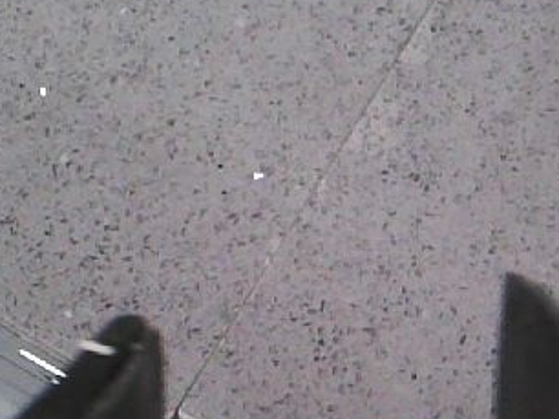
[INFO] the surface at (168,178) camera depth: 323 millimeters.
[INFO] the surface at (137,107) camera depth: 335 millimeters.
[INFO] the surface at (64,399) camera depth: 93 millimeters.
